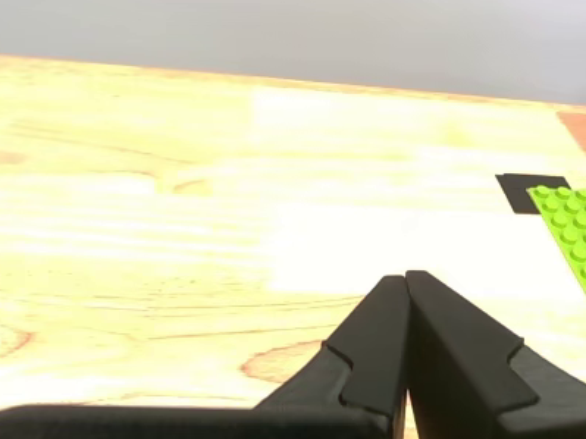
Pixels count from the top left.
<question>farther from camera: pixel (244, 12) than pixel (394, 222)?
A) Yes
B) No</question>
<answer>A) Yes</answer>
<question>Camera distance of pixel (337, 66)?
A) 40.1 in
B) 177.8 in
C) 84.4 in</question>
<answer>A) 40.1 in</answer>
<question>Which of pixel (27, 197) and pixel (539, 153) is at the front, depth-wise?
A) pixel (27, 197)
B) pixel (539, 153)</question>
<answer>A) pixel (27, 197)</answer>
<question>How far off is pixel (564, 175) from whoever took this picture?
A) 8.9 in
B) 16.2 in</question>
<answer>B) 16.2 in</answer>
